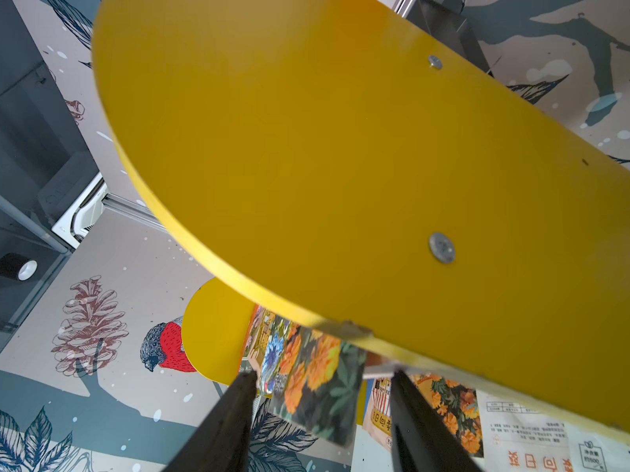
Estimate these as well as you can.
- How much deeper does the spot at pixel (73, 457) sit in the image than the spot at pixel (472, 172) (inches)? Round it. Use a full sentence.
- The depth of the spot at pixel (73, 457) minus the depth of the spot at pixel (472, 172) comes out to 20 inches.
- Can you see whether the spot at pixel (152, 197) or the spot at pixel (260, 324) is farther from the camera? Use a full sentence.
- Out of the spot at pixel (152, 197) and the spot at pixel (260, 324), the one further from the camera is the spot at pixel (260, 324).
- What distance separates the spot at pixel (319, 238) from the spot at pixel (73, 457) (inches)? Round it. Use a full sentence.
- The Euclidean distance from the spot at pixel (319, 238) to the spot at pixel (73, 457) measures 37 inches.
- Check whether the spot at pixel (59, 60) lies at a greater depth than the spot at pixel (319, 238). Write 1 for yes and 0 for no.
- 1
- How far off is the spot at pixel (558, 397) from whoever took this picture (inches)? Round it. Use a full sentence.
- The distance from the camera to the spot at pixel (558, 397) is 3 inches.
